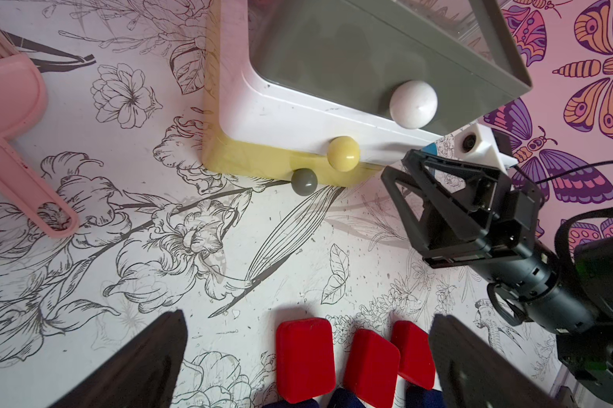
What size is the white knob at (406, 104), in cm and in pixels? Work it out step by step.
Physical span: about 3.1 cm
Opposite edges: (389, 104), (437, 104)
Span in the image = 437 - 389 = 48 px
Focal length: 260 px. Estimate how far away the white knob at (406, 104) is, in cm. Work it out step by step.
Depth = focal length * physical span / span in the image = 260 * 3.1 / 48 = 16.8 cm
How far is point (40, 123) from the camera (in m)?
0.211
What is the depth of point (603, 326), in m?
0.207
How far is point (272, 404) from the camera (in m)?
0.229
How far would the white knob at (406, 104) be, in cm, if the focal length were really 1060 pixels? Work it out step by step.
Depth = focal length * physical span / span in the image = 1060 * 3.1 / 48 = 68.5 cm
